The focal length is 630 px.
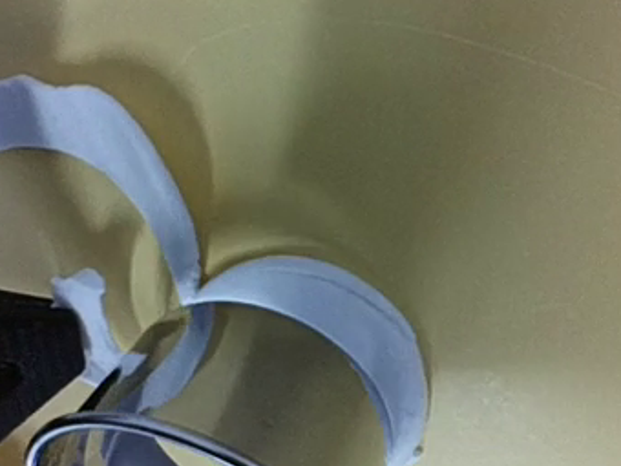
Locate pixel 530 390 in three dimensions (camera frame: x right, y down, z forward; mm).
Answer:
(40, 29, 109)

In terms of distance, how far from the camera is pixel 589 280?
98 millimetres

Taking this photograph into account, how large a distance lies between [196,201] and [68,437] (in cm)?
5.1

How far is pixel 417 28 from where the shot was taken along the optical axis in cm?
9.5

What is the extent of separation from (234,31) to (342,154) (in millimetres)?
29

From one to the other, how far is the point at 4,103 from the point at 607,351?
0.14 metres

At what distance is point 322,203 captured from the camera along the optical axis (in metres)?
0.11

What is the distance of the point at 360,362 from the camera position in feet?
0.36

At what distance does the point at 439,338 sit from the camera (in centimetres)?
11.3

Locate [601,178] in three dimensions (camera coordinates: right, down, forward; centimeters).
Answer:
(4.6, -0.8, 9.1)

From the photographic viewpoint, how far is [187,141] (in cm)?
11.8

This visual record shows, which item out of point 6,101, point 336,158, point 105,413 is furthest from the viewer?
point 6,101

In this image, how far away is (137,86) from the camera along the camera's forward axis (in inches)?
4.67

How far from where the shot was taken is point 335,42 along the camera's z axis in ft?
0.33

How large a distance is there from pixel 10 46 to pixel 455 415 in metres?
0.12

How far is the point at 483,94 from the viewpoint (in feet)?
0.31

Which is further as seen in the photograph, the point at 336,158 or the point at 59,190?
the point at 59,190

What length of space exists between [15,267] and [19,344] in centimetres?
4.0

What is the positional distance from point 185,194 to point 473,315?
60mm

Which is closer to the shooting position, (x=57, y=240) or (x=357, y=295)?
(x=357, y=295)

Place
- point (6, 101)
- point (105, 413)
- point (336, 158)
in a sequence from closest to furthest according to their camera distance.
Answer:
1. point (105, 413)
2. point (336, 158)
3. point (6, 101)

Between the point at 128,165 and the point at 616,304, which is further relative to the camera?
the point at 128,165

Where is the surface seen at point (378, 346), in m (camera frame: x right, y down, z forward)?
(0.012, 0.021, 0.112)
